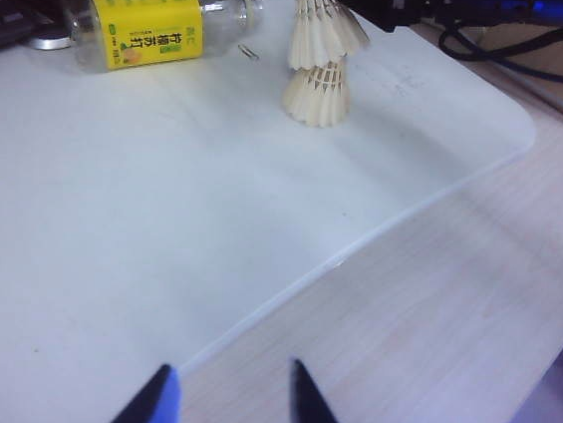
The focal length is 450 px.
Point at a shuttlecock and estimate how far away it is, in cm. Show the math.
Location: (315, 97)
Edges: (283, 99), (347, 91)
Span in pixels = √((347 − 283)² + (99 − 91)²) = 64 px
Real span ≈ 5.6 cm
Depth = focal length × real span ÷ span in pixels = 450 × 5.6 ÷ 64 = 39.4 cm
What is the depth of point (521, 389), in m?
0.341
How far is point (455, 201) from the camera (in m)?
0.449
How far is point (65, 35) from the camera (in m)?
0.401
